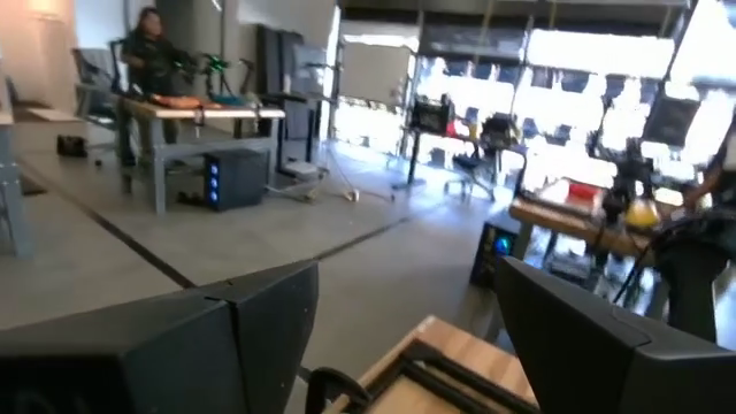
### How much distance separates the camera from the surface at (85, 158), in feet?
13.4 ft

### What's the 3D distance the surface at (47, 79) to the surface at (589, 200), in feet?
20.0 ft

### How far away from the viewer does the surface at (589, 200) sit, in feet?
6.5 ft

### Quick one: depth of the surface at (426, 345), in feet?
2.3 ft

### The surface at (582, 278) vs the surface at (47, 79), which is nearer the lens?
The surface at (582, 278)

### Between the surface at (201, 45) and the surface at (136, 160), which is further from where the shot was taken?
The surface at (201, 45)

